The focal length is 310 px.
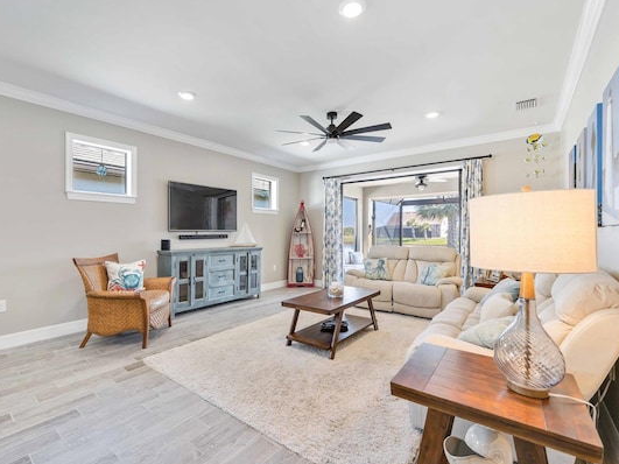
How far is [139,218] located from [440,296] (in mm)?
4185

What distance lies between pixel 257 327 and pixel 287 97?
268cm

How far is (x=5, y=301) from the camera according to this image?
3021mm

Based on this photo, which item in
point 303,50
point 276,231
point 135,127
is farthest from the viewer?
point 276,231

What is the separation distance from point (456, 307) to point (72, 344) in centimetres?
392

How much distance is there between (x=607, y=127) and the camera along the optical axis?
192 centimetres

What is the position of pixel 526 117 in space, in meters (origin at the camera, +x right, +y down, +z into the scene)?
(2.73, -1.46, 4.06)

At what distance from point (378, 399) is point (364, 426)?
33cm

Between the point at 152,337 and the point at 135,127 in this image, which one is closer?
the point at 152,337

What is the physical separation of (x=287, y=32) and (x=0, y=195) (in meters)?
3.25

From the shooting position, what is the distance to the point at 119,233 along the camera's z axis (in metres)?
3.91

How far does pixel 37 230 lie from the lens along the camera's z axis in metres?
3.22

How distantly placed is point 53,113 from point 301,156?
384 cm

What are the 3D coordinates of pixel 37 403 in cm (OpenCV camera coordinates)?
(-189, 119, 207)

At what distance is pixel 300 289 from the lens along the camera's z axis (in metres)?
6.28

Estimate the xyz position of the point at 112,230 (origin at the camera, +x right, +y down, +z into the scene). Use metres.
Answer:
(-2.54, -0.03, 3.84)

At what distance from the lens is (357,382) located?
245 cm

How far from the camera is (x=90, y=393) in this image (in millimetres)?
2208

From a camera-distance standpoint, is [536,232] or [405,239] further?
[405,239]

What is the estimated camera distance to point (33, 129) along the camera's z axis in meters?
3.18

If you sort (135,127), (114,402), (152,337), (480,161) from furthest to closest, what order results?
(480,161) > (135,127) > (152,337) > (114,402)

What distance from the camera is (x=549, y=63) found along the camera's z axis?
280 cm

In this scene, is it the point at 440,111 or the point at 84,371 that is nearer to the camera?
the point at 84,371
